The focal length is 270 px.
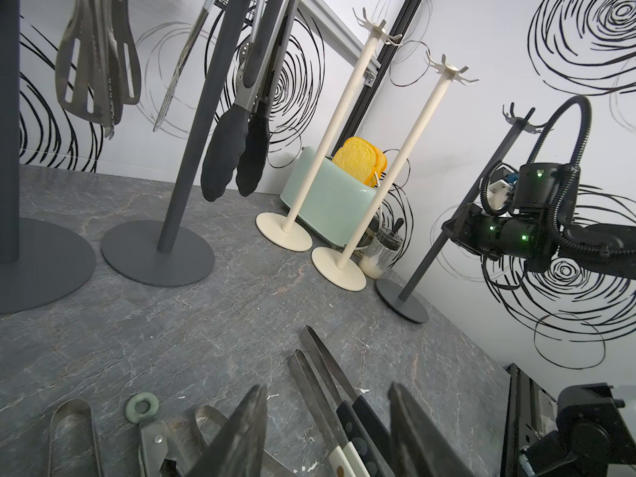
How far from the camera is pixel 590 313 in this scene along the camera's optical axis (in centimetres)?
55.0

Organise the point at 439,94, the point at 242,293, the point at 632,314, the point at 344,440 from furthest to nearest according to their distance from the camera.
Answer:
1. the point at 632,314
2. the point at 439,94
3. the point at 242,293
4. the point at 344,440

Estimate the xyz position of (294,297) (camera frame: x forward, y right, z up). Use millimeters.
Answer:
(451, -39, -94)

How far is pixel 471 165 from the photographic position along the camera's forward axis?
677mm

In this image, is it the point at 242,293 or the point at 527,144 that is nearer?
the point at 242,293

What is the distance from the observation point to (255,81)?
258 millimetres

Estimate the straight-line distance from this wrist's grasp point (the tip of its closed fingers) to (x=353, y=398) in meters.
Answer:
0.29

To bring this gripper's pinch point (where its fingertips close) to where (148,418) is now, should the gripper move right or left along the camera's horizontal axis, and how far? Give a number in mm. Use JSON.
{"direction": "left", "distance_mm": 146}

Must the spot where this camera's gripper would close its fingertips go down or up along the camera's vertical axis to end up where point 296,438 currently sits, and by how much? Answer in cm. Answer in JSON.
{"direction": "down", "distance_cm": 14.2}

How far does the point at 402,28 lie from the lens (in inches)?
29.84

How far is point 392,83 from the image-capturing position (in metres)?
0.80

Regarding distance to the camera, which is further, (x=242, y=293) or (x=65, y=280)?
(x=242, y=293)

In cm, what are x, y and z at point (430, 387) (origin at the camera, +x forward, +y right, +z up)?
(43.1, 18.5, -23.1)

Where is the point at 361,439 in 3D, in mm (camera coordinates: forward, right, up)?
(277, 47, -199)

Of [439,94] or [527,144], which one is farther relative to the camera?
[527,144]

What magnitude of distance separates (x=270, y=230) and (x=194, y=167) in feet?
0.87

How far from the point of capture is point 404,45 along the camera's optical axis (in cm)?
77.6

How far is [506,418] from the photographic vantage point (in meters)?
0.47

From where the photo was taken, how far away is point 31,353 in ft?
0.75

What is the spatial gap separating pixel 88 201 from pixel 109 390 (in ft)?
0.96

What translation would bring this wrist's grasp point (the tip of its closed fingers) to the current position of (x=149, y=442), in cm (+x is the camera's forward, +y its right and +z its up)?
(10.9, -13.0, -9.3)

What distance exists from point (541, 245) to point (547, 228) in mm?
22

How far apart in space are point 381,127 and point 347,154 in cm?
25.1

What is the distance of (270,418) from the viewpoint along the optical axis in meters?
0.28

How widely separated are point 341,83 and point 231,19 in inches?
21.64

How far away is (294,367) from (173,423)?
0.14 metres

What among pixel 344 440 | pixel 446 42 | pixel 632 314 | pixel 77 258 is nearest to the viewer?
pixel 344 440
